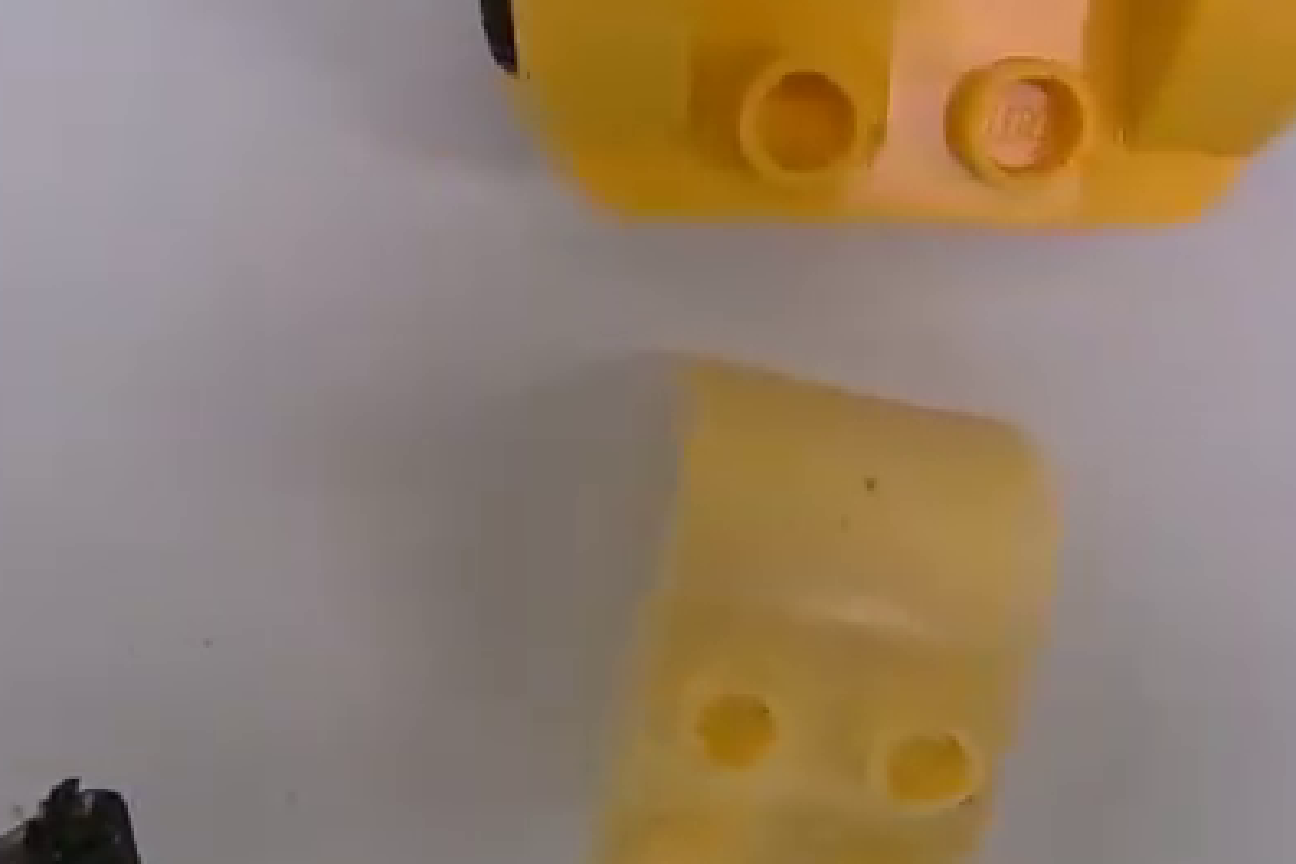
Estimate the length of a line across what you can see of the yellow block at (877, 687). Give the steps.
True size ≈ 3.1 cm
Opposite edges: (636, 640), (1015, 715)
Size in the image = √((1015 - 636)² + (715 - 640)²) = 386 px
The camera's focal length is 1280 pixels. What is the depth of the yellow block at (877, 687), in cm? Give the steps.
Distance = focal length · true size / size in the image = 1280 · 3.1 / 386 = 10.3 cm
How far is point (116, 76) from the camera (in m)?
0.109
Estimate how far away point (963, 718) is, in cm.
10.0
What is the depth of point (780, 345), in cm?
11.7
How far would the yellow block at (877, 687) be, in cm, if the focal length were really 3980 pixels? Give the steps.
Distance = focal length · true size / size in the image = 3980 · 3.1 / 386 = 32.0 cm
